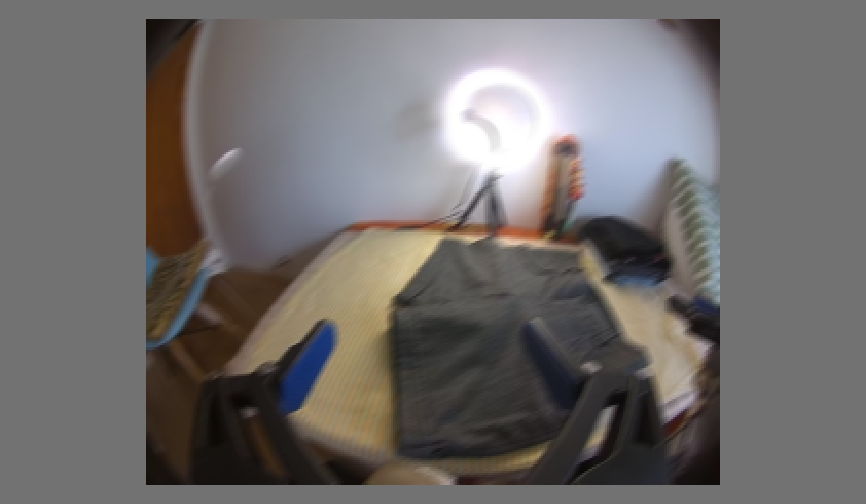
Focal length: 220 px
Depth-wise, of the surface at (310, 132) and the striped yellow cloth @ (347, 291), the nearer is the striped yellow cloth @ (347, 291).
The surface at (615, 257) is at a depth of 388 millimetres.
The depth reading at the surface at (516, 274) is 420 millimetres.
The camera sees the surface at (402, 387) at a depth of 234 millimetres.
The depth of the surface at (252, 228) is 866 millimetres.
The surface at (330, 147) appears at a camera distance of 613 millimetres.
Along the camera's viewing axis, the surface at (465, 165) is 593 millimetres out.
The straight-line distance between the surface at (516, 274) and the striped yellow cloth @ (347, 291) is 342 millimetres.
